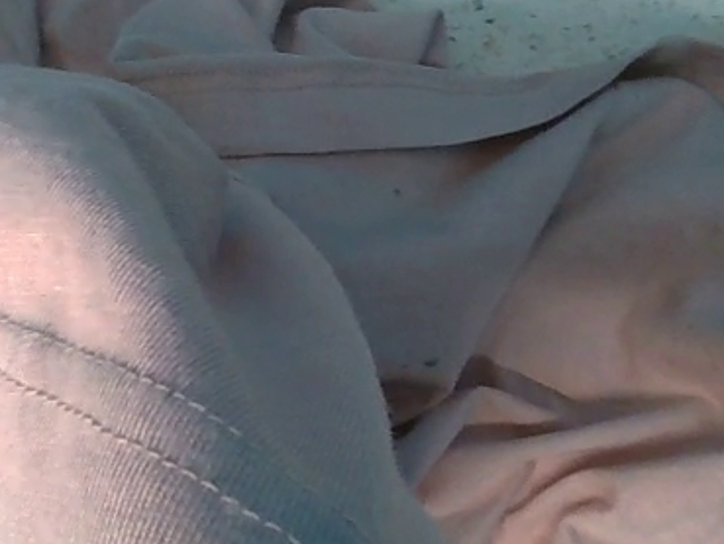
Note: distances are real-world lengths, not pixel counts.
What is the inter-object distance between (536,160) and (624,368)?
7.3cm

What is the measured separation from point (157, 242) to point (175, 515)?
1.32 inches

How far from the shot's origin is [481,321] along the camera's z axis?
23.5 centimetres

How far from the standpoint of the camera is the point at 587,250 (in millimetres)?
252

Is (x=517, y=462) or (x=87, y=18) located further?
(x=87, y=18)

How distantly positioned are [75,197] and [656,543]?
206mm

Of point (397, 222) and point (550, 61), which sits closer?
point (397, 222)

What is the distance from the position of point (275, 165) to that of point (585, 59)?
0.390 feet

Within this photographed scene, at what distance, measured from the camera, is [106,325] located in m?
0.074

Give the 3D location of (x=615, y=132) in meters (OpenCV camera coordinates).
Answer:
(0.073, -0.040, 0.240)

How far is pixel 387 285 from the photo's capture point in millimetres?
223

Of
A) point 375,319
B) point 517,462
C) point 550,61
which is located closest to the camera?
point 375,319

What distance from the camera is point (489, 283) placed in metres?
0.231

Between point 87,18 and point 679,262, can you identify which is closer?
point 679,262

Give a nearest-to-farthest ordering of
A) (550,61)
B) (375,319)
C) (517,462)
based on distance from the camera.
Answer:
1. (375,319)
2. (517,462)
3. (550,61)

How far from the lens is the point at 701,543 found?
22.8 centimetres

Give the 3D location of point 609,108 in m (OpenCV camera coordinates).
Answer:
(0.071, -0.047, 0.239)

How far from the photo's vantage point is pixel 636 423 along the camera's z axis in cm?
23.7

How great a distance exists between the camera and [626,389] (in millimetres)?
249

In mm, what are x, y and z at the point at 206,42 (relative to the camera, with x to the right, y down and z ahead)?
(-48, -70, 239)

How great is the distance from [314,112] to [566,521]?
0.474 ft

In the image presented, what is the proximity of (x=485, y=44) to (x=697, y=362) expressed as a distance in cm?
13.0

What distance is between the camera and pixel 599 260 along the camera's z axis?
253 millimetres
